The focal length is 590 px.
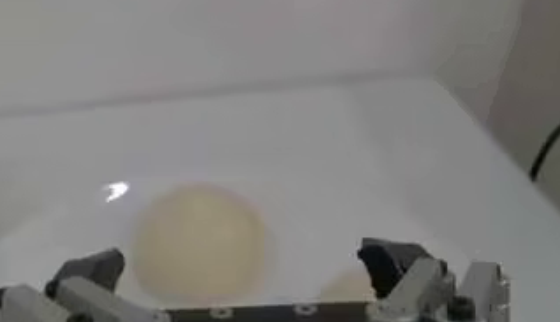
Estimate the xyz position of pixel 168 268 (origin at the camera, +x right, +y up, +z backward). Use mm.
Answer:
(-70, -66, -364)

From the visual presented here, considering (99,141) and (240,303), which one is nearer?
(240,303)

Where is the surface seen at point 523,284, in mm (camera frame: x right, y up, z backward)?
(142, -72, -367)

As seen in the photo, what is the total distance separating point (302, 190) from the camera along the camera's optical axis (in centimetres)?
44.2

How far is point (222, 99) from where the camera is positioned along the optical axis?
0.571 meters

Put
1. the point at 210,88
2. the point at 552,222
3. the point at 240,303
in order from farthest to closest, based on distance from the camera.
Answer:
1. the point at 210,88
2. the point at 552,222
3. the point at 240,303

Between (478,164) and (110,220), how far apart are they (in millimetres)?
284

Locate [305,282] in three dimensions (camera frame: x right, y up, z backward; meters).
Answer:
(0.014, -0.072, -0.360)

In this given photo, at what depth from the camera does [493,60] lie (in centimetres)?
61.8

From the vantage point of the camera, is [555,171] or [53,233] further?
[555,171]

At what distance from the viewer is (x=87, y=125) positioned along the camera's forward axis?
535mm

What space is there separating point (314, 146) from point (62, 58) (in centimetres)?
25.0

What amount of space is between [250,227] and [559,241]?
0.197 metres

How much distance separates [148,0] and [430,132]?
0.898 ft

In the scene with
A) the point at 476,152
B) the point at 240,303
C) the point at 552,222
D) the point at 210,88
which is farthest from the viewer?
the point at 210,88

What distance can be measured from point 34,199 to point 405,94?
0.353m

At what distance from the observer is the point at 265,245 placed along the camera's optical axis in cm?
38.7

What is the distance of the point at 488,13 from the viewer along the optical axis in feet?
1.911

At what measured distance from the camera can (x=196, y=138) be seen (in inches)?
20.22

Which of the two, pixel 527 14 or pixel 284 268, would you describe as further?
pixel 527 14

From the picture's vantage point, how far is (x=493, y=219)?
419 mm

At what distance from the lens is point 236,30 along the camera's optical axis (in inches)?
21.42

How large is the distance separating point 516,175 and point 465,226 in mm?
81
